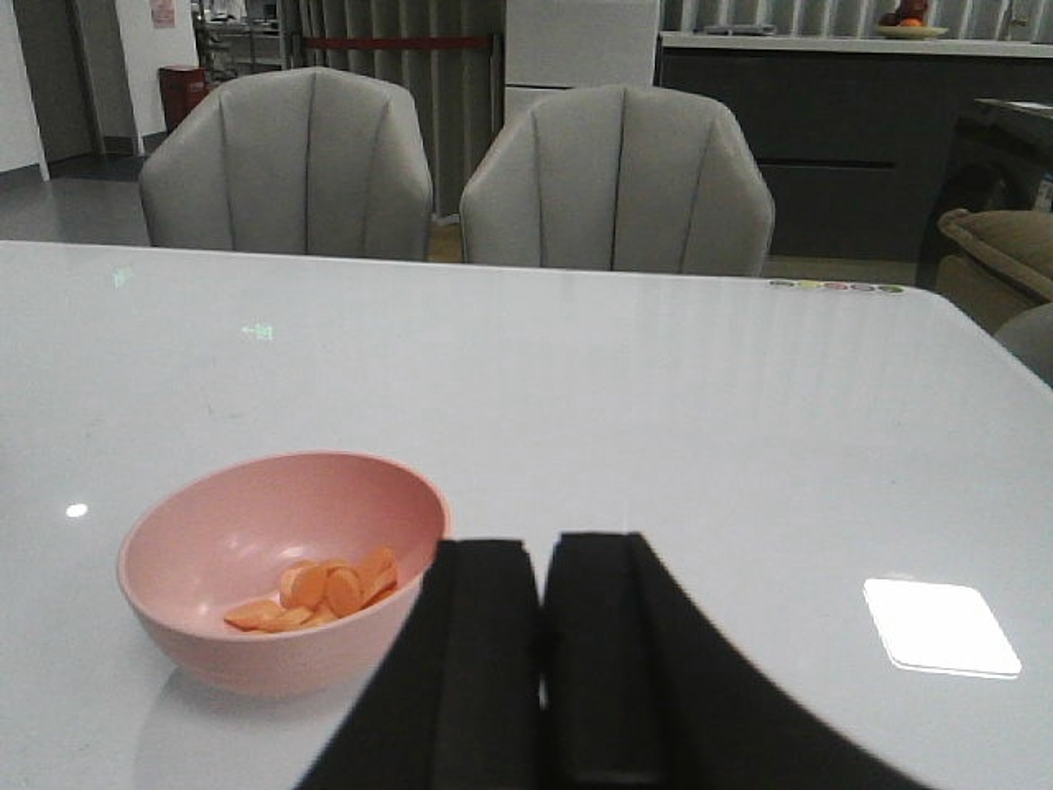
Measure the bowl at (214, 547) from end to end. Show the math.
Actual size ~ 13.1 cm
Edges: (142, 622), (450, 519)
Apparent size = sqrt((450 - 142)**2 + (622 - 519)**2) = 325 px
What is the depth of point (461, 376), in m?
0.642
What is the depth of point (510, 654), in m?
0.089
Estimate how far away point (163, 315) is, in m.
0.748
